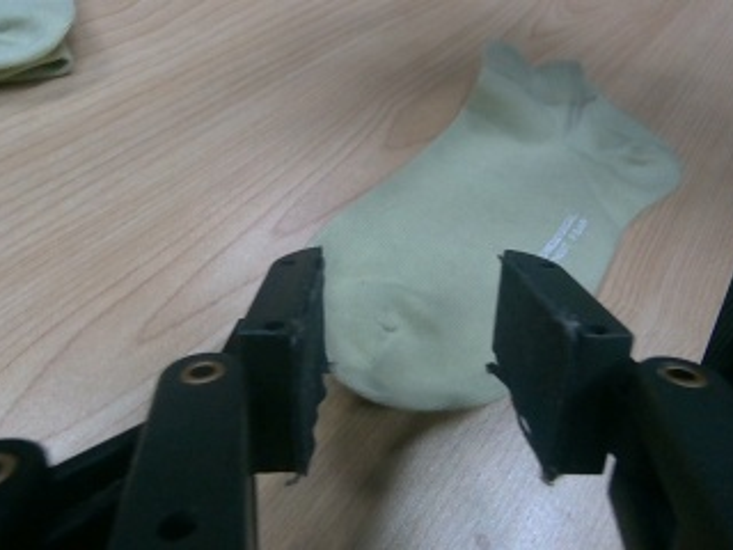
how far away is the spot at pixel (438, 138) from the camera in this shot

Depth: 19 cm.

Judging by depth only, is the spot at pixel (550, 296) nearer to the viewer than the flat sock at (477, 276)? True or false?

true

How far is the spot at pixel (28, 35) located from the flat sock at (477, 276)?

Straight line: 17 cm.

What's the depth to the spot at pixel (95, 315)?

Estimated at 13 cm.

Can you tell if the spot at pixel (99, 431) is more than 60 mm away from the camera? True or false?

true

